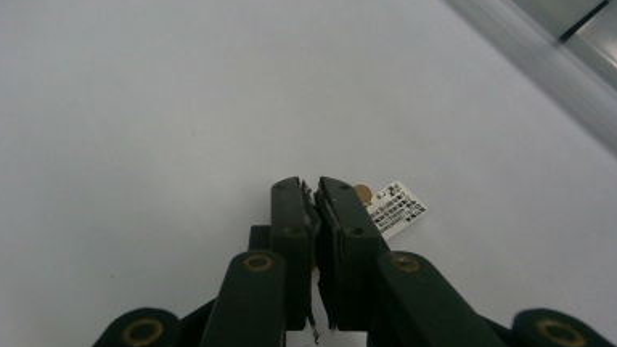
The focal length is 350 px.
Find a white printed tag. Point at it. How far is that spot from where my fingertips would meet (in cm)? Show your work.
Where the fingertips would meet: pixel (308, 208), depth ≈ 11.2 cm
White printed tag: pixel (397, 208), depth ≈ 11.6 cm
Ahead = object depth − fingertip depth = 11.6 − 11.2 = 0.4 cm
Right of the fingertips ≈ 3.0 cm
Down from the fingertips ≈ 0.0 cm
Distance = √(ahead² + right² + down²) = √(0.4² + 3.0² + 0.0²) = 3.0 cm
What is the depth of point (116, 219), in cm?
11.5
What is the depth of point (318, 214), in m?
0.09
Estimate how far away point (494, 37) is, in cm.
13.6
